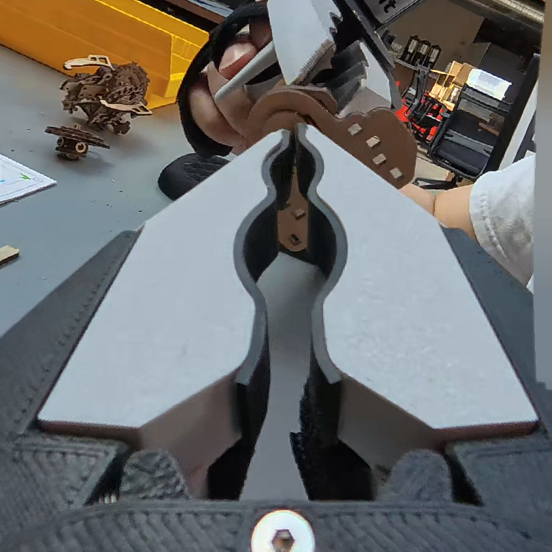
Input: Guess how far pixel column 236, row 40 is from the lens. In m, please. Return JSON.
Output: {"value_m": 0.225}
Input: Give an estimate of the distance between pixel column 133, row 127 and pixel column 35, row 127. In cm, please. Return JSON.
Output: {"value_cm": 12.6}
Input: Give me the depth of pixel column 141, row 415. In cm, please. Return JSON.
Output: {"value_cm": 7.1}
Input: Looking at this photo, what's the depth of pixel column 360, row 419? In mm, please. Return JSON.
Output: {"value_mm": 76}
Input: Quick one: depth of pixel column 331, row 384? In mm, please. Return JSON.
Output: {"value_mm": 75}
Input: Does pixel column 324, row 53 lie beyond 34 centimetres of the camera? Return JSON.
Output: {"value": false}
